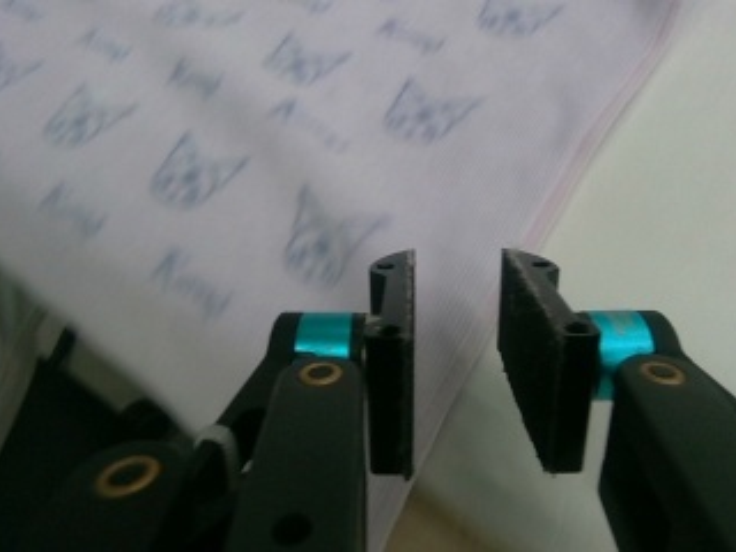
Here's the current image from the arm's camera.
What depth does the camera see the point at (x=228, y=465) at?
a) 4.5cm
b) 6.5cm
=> b)
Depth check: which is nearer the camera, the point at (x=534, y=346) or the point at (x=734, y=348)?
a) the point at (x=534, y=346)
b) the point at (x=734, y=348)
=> a)
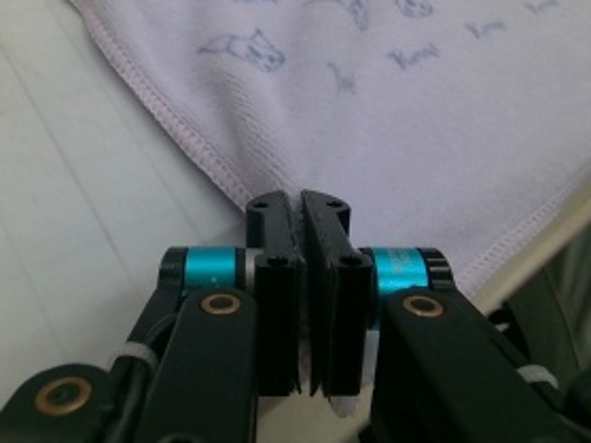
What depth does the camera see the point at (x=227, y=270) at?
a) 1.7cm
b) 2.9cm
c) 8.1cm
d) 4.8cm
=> c)
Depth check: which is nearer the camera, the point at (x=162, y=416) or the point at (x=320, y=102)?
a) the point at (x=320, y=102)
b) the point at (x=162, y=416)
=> b)
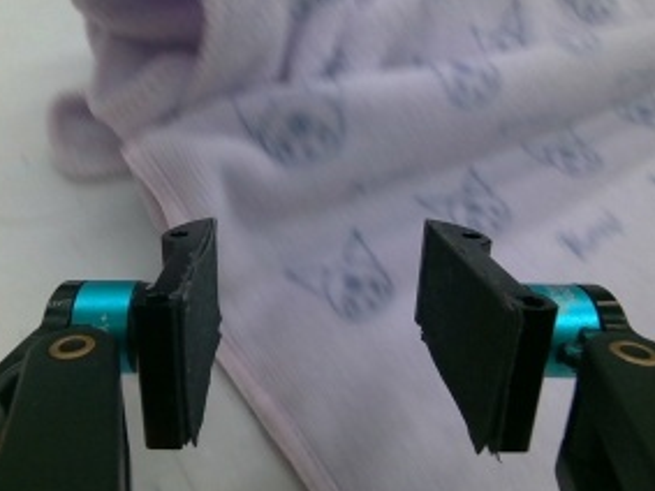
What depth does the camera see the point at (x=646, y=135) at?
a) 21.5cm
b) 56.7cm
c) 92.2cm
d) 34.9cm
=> a)
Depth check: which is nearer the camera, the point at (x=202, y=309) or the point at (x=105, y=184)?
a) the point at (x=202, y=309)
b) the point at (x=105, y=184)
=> a)
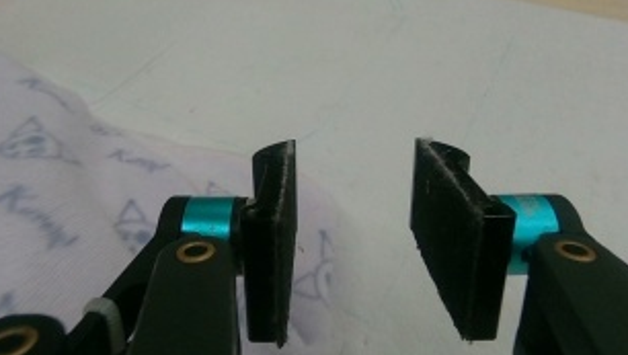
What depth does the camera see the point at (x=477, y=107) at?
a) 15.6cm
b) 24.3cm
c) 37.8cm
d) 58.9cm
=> b)
